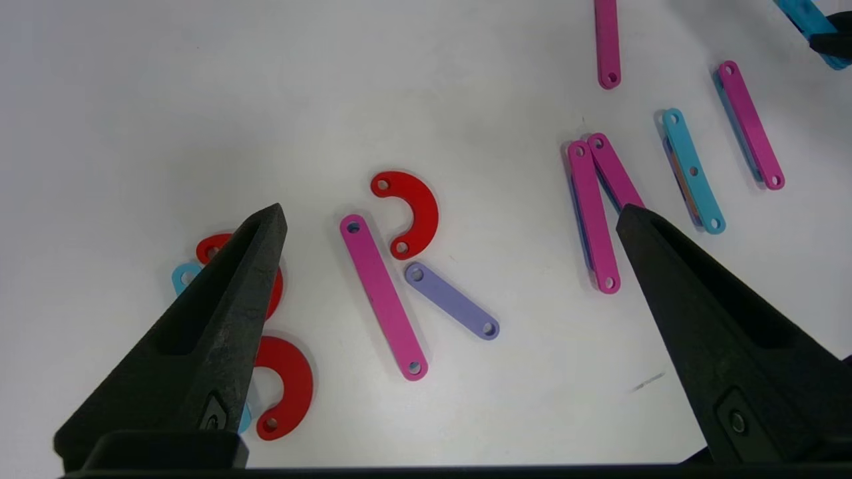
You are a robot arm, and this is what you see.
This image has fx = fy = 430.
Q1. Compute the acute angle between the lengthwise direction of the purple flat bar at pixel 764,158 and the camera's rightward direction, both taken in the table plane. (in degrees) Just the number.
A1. 66

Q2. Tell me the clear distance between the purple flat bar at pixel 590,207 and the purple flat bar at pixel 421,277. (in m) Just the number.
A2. 0.09

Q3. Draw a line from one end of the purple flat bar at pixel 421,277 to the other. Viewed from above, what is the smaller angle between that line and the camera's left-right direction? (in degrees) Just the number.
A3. 36

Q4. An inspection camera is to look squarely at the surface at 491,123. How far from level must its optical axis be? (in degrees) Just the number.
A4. 90

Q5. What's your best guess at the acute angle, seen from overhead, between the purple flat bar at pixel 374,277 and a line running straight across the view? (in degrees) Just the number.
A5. 66

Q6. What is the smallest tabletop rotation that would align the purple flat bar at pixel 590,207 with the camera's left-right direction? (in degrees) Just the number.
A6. 78

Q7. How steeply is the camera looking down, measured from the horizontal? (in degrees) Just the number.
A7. 77

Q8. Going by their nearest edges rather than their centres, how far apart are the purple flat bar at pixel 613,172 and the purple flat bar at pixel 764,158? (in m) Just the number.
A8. 0.13

